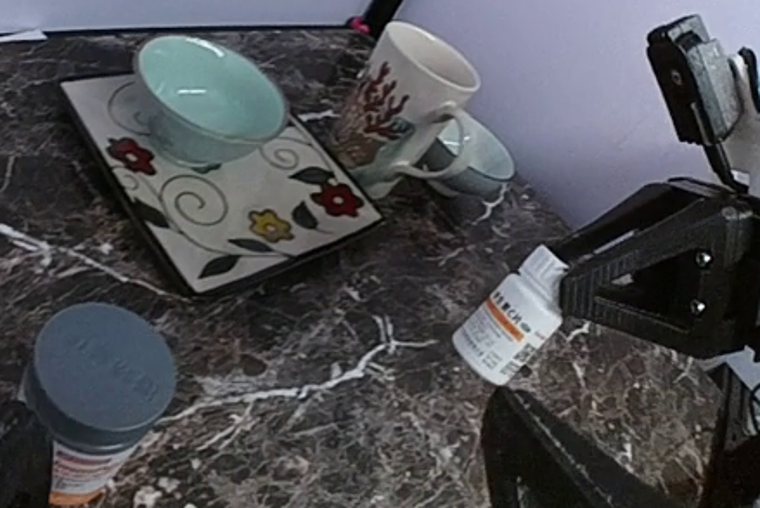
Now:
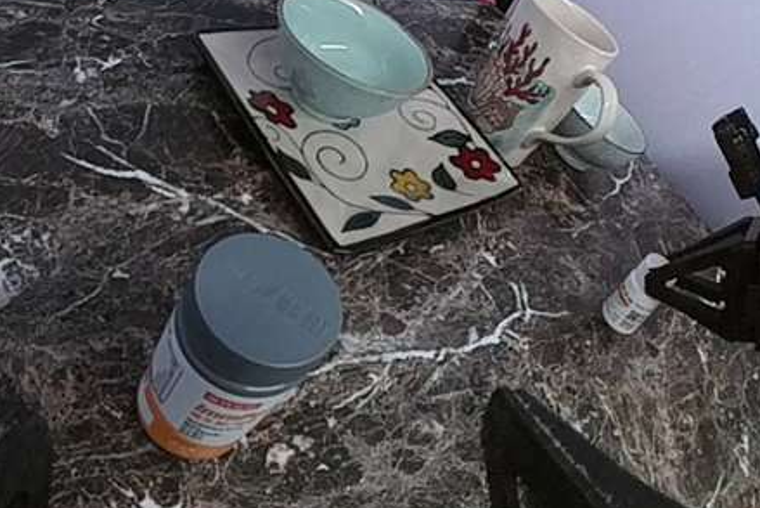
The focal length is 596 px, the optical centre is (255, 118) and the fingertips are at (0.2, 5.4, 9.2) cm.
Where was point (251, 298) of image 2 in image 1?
[87, 367]
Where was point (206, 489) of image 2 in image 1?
out of view
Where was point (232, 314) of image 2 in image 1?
[71, 383]
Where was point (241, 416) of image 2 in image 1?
[95, 470]
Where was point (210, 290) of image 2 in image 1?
[49, 360]
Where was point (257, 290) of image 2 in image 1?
[91, 359]
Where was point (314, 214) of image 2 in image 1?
[171, 262]
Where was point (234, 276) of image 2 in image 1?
[70, 347]
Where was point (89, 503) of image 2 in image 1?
out of view
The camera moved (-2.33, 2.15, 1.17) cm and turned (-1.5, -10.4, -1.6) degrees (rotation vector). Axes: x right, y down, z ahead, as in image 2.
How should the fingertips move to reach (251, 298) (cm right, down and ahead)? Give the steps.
Match in image 1: (87, 367)
Lens distortion: too large to triangulate
Depth by eye ≈ 18.4 cm
Right of the camera = (x - centre x) × depth / focal length = (251 - 255) × 18.4 / 596 = -0.1 cm
Down from the camera = (y - centre y) × depth / focal length = (298 - 118) × 18.4 / 596 = 5.6 cm
From the fingertips = (right, down, depth) - fingertips = (-0.1, 5.6, 18.4) - (0.2, 5.4, 9.2) = (-0.3, 0.2, 9.2) cm
Between the fingers? no
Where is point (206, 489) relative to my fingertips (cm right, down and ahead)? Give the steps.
Match in image 1: out of view, so can't triangulate
Depth by eye ≈ 22.5 cm
Right of the camera ≈ -2.1 cm
Down from the camera ≈ 16.2 cm
From the fingertips = (right, down, depth) - fingertips = (-2.1, 16.2, 22.5) - (0.2, 5.4, 9.2) = (-2.3, 10.8, 13.3) cm
Between the fingers? no
